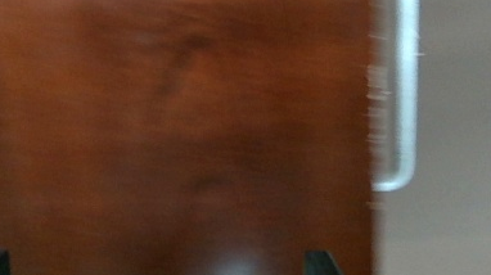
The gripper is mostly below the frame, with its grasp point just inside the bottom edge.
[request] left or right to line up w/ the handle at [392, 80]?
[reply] Right.
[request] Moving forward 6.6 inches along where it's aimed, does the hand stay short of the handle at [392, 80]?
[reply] Yes.
